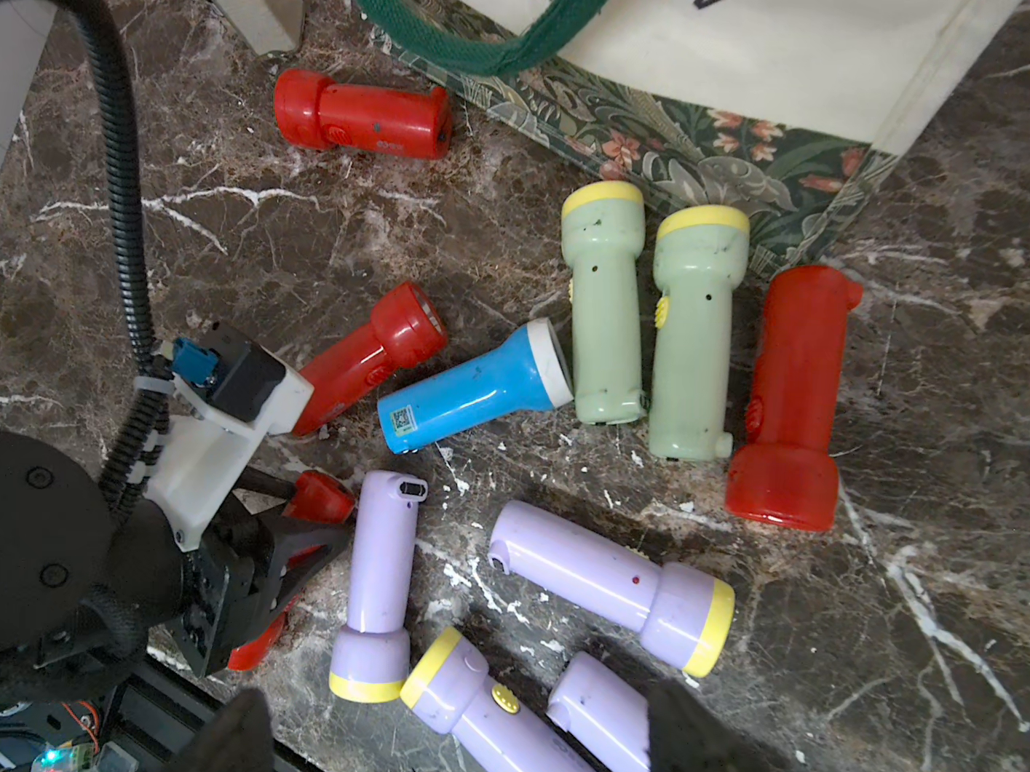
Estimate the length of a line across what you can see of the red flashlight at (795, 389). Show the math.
True span ≈ 12.0 cm
Edges: (778, 523), (812, 266)
Span in the image = sqrt((812 - 778)^2 + (523 - 266)^2) = 259 px
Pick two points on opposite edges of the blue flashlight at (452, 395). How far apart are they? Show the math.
True span ≈ 11.5 cm
Edges: (380, 419), (564, 358)
Span in the image = sqrt((564 - 380)^2 + (419 - 358)^2) = 194 px
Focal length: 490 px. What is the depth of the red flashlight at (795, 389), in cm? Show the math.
Depth = focal length * true span / span in the image = 490 * 12.0 / 259 = 22.7 cm
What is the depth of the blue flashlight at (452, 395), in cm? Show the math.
Depth = focal length * true span / span in the image = 490 * 11.5 / 194 = 29.0 cm
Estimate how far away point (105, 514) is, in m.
0.15
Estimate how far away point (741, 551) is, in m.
0.26
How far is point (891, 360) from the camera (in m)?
0.26
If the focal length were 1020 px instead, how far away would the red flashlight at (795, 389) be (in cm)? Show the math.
Depth = focal length * true span / span in the image = 1020 * 12.0 / 259 = 47.3 cm
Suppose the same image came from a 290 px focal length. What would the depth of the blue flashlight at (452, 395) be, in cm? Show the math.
Depth = focal length * true span / span in the image = 290 * 11.5 / 194 = 17.2 cm
